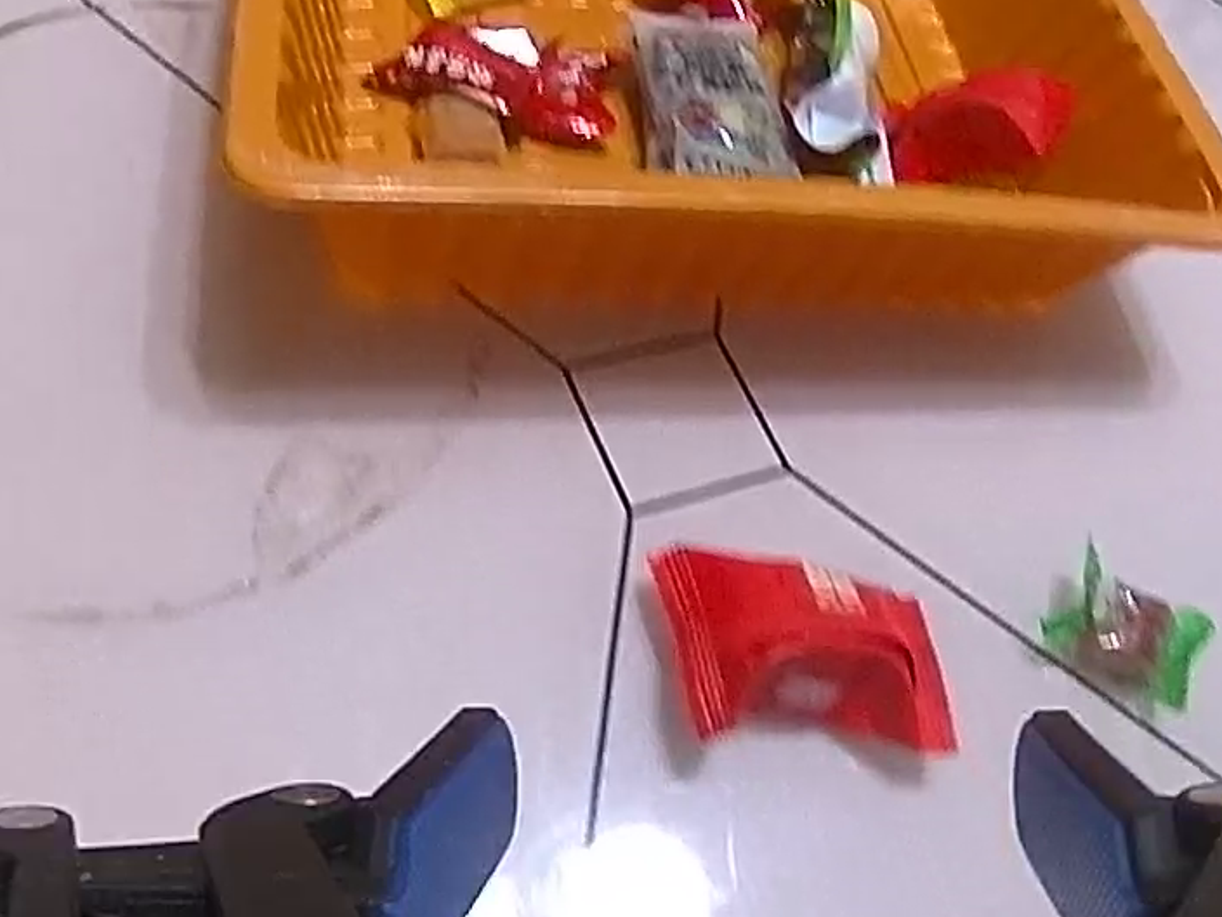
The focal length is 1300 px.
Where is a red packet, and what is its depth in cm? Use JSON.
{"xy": [806, 655], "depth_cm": 27.4}
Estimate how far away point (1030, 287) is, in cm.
38.3
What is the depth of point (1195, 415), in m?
0.393
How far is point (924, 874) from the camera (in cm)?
28.2
